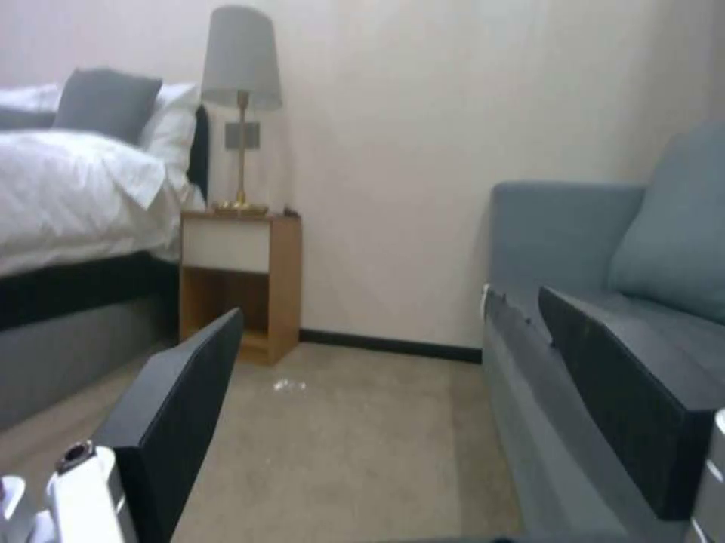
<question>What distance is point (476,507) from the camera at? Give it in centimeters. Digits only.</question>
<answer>78.0</answer>
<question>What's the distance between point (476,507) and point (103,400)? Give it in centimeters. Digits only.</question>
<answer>106.4</answer>
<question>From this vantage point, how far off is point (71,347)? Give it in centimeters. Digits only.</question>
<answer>110.1</answer>
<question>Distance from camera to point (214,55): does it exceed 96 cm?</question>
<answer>yes</answer>
